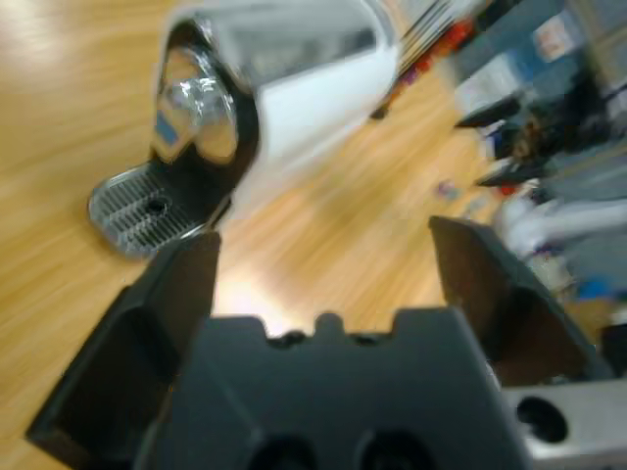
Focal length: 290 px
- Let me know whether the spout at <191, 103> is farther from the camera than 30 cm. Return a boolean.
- False
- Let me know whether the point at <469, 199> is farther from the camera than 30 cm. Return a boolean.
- True
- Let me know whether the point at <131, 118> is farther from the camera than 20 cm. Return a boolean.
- True
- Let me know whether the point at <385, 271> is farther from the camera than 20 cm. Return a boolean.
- True
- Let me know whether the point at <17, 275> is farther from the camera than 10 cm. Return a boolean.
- True
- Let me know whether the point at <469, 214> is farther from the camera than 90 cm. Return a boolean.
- False
